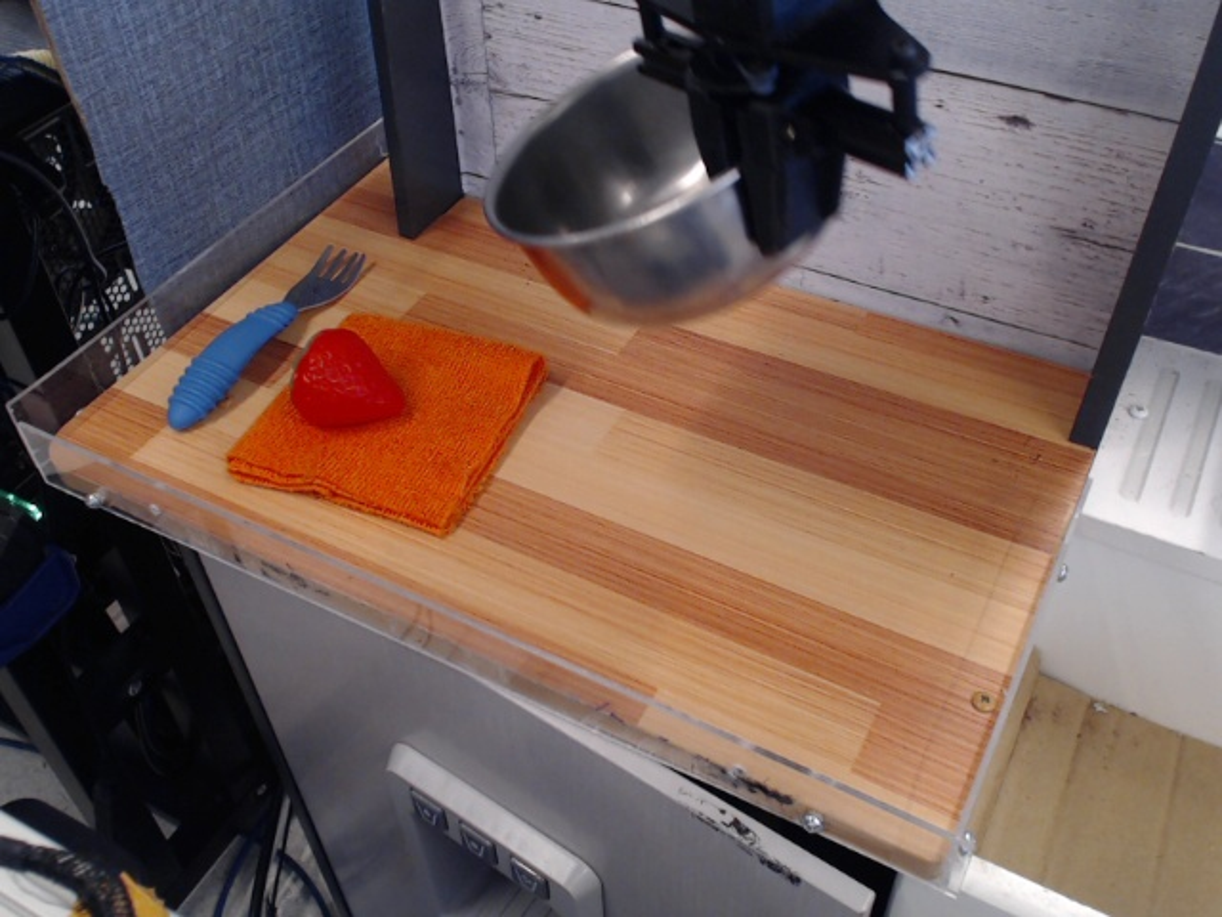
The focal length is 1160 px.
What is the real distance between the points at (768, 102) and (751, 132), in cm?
1.1
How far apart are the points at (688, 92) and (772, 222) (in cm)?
4.3
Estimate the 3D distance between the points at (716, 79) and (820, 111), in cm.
3.3
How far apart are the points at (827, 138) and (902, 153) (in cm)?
2.5
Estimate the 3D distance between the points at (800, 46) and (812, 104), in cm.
1.8
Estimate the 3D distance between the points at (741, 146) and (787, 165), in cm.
2.6
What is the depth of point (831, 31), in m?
0.283
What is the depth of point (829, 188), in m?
0.332
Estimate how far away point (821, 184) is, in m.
0.329
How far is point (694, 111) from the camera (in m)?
0.320
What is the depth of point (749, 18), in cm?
28.2
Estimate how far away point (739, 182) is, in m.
0.332
